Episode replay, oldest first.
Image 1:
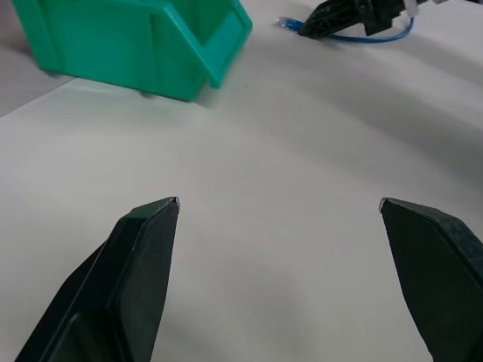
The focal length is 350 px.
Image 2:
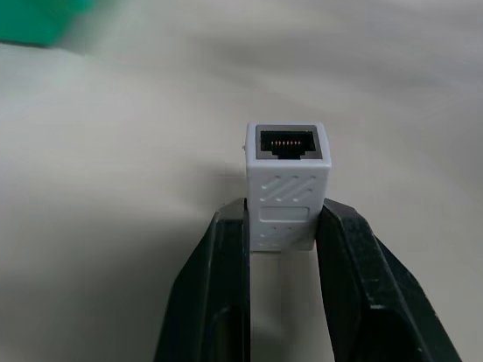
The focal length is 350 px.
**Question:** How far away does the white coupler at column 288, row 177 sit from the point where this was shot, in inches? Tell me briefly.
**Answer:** Somewhere near 3.2 inches.

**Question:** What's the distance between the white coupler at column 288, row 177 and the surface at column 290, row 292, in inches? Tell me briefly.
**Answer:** About 1.3 inches, straight-line.

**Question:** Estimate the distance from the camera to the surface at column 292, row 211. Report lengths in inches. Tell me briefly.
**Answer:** Close to 3.5 inches.

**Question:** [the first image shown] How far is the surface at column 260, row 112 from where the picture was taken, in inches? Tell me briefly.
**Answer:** I'd say 11.0 inches.

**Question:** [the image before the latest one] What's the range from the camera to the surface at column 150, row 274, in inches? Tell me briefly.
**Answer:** Approximately 3.0 inches.

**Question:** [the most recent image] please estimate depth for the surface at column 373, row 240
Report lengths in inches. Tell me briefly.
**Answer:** Maybe 2.8 inches.

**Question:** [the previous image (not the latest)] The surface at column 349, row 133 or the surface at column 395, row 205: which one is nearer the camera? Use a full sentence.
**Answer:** It looks like the surface at column 395, row 205 is nearer.

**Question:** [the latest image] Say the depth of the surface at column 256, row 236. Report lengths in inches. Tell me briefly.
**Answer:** Its depth is about 3.7 inches.

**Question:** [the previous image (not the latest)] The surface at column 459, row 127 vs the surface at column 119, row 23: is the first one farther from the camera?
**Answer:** Yes.

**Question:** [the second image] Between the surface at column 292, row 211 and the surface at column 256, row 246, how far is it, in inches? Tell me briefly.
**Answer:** Straight line: 0.6 inches.

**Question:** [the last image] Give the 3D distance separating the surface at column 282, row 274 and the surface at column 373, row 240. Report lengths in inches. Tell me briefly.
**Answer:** Approximately 1.3 inches.

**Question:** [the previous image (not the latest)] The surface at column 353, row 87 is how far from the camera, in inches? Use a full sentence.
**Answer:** The camera is 12.6 inches from the surface at column 353, row 87.

